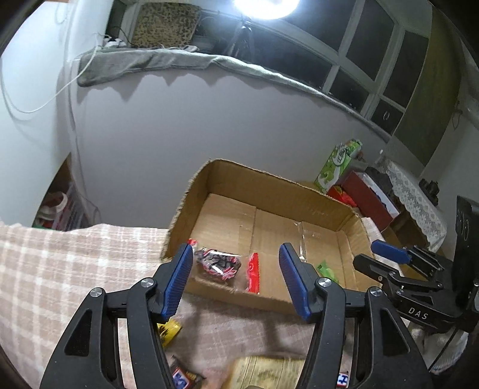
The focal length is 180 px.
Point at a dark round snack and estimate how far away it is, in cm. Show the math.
Pixel: (216, 264)
Opposite edges: (214, 276), (220, 251)
Size in the image = √((220 - 214)² + (276 - 251)²) = 26 px
True size ≈ 2.5 cm
Distance = focal length · true size / size in the image = 180 · 2.5 / 26 = 17.3 cm
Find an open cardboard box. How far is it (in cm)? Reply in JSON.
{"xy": [269, 179], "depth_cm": 26.2}
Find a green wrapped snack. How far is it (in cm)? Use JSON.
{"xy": [327, 270], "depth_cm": 22.6}
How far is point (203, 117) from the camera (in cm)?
52.7
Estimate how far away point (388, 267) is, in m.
0.12
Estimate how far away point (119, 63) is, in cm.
31.8
